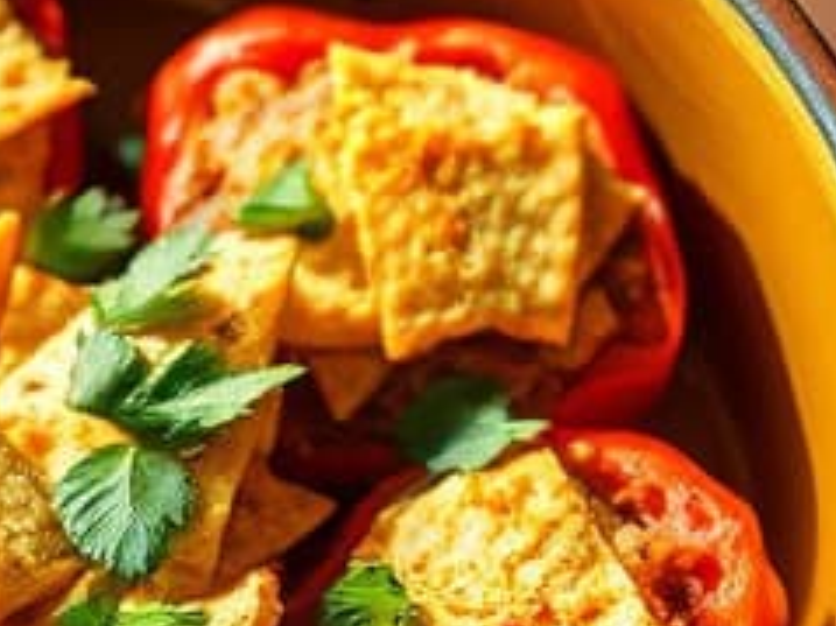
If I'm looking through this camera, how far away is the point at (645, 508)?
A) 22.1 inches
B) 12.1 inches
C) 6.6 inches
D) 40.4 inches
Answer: D
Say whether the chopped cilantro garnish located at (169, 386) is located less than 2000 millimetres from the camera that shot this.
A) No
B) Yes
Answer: B
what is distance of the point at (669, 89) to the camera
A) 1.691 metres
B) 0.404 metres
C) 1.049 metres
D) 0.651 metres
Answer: C
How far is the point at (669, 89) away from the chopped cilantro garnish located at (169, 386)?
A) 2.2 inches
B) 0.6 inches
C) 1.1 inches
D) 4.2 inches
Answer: D
